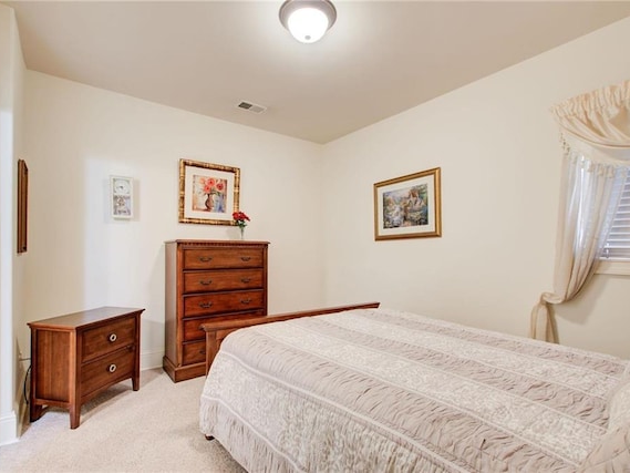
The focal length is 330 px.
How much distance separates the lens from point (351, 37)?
2.24m

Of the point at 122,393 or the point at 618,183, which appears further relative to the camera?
the point at 122,393

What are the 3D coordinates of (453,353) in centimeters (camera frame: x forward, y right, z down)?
(152, 62, 53)

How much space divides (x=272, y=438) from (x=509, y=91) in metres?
2.88

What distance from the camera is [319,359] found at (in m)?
1.41

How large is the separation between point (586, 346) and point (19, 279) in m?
3.80

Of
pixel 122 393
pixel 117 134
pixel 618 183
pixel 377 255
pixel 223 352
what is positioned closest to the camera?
pixel 223 352

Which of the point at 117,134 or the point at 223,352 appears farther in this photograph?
the point at 117,134

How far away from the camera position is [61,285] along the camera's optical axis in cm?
267

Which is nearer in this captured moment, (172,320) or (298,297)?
(172,320)

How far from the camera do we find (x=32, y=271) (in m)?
2.55

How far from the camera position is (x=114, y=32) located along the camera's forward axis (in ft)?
7.02

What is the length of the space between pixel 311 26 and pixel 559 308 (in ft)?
8.11

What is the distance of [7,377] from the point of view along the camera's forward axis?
6.05ft

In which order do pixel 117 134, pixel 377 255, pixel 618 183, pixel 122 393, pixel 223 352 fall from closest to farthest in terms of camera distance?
pixel 223 352 → pixel 618 183 → pixel 122 393 → pixel 117 134 → pixel 377 255

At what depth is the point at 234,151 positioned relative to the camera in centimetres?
369

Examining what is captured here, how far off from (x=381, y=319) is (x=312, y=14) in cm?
188

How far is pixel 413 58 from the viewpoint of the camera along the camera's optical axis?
2.50m

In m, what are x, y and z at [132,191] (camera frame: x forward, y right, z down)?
(3.02, -1.70, -0.42)

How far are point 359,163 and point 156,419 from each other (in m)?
3.15

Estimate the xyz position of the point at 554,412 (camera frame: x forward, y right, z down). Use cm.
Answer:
(99, 69, 51)

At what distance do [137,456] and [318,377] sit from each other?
4.08 feet

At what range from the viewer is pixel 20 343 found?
2.38m
